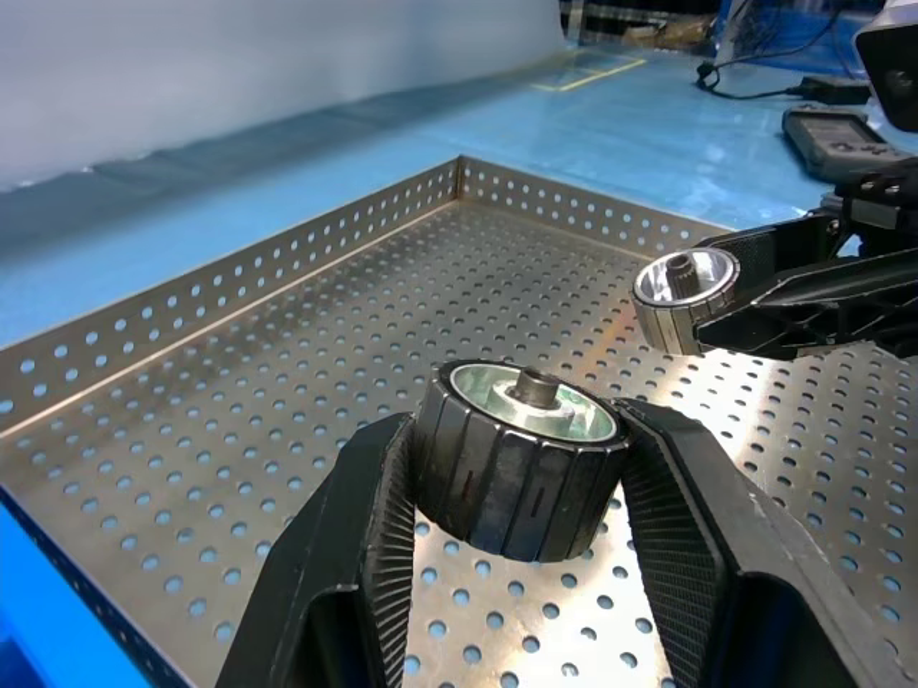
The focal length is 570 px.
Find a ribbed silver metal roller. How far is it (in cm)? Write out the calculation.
Pixel: (683, 287)
Edges: (654, 347), (704, 248)
Span in the image = √((704 − 654)² + (347 − 248)²) = 111 px
Actual span ≈ 3.7 cm
Depth = focal length × actual span / span in the image = 570 × 3.7 / 111 = 19.0 cm
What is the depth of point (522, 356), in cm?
32.4
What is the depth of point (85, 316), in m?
0.287
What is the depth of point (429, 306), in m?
0.361
